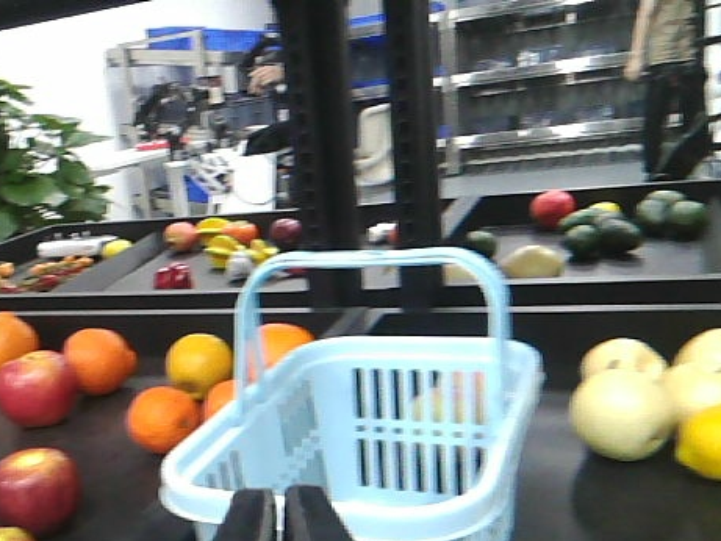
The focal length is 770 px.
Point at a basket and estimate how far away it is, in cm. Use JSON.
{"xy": [418, 422], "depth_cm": 63.5}
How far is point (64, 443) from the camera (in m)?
0.905
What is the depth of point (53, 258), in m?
2.014
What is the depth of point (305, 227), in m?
1.040
